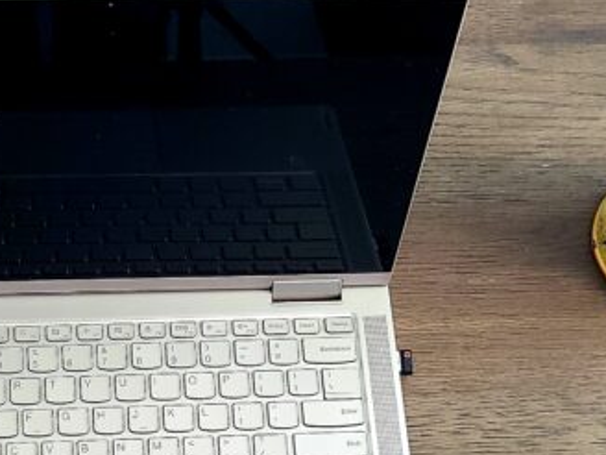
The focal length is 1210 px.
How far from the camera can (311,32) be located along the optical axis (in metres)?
0.67

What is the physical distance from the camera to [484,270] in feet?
2.75

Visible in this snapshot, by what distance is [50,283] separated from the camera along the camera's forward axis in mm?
751

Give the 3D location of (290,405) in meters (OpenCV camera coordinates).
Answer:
(-0.01, 0.11, 0.76)

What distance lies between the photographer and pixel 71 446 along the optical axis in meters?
0.72

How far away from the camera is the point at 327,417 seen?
76cm

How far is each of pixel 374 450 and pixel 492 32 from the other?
34cm

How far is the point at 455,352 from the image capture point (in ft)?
2.65

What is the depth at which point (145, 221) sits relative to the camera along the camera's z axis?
75cm

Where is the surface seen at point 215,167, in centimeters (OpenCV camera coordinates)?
(-5, -4, 74)

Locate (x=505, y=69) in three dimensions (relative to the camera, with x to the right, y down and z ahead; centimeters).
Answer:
(14, -11, 92)

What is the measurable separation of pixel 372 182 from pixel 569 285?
0.58 feet

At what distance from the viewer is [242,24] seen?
2.15 ft

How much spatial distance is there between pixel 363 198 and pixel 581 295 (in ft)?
0.59

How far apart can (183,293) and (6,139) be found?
16cm

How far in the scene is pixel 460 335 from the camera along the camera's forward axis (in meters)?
0.81
